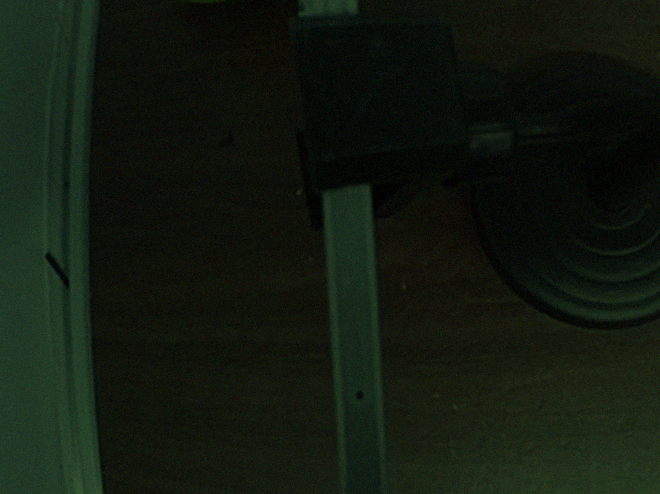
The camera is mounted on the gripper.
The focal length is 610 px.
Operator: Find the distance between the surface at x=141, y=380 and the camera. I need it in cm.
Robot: Looks like 28.7cm.
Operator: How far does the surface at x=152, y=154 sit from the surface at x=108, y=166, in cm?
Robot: Looks like 2.6cm.
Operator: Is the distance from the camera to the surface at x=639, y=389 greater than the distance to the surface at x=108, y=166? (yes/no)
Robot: No.
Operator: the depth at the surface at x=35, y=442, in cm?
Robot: Its depth is about 32.6cm.
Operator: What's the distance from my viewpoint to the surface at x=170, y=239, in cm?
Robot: I'd say 28.7cm.
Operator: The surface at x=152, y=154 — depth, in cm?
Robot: I'd say 29.3cm.
